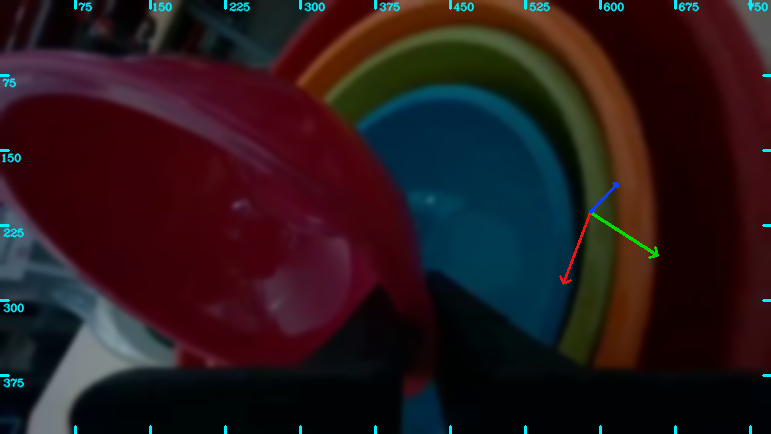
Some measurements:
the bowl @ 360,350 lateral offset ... Left: 14 mm
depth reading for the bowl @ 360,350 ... 62 mm
